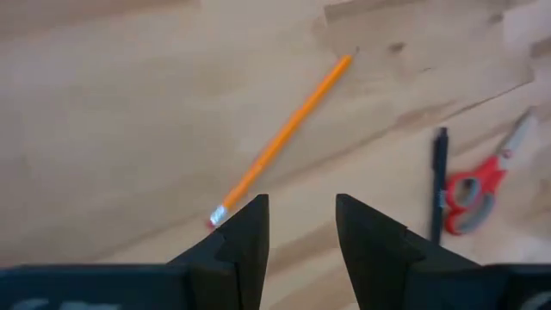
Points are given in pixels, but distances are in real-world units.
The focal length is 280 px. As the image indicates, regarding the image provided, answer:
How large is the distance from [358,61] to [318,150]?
0.086m

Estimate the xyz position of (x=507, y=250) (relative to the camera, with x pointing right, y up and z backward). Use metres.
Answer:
(0.291, -0.116, -0.349)

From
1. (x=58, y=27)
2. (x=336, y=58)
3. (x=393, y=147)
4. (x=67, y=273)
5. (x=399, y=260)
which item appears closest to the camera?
(x=67, y=273)

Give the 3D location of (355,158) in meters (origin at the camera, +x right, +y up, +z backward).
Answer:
(0.069, 0.000, -0.250)

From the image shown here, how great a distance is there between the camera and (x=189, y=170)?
0.652 feet

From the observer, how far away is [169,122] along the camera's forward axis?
0.191 metres

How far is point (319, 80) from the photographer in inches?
9.05

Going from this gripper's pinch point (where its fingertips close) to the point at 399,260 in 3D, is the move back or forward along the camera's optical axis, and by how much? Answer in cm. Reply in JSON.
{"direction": "back", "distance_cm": 4.9}

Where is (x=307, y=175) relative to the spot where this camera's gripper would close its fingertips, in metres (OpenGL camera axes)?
(0.015, 0.005, -0.124)

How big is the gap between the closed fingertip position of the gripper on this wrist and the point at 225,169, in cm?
11.0

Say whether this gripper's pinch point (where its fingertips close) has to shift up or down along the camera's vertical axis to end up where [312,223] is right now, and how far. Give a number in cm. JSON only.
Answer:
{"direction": "down", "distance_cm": 3.7}

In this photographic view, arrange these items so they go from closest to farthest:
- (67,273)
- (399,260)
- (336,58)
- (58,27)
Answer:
(67,273) < (399,260) < (58,27) < (336,58)

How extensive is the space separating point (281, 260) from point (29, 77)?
0.693 feet

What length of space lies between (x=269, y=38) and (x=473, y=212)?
0.290 meters

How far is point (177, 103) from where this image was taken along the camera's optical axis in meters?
0.192

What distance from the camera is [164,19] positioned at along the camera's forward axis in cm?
18.4

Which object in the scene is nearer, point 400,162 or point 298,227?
point 298,227

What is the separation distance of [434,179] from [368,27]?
0.167 meters

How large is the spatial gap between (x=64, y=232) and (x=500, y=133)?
0.429 m

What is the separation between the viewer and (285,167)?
22.6cm

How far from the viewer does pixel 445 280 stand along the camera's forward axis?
0.152 ft

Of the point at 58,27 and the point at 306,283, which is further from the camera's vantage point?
the point at 306,283

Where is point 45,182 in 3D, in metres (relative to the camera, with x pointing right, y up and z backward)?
(-0.142, -0.015, -0.168)

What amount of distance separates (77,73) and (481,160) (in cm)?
38.7

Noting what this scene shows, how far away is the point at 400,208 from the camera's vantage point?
0.276 meters

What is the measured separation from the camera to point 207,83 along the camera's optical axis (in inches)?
7.79

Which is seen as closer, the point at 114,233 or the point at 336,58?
the point at 114,233
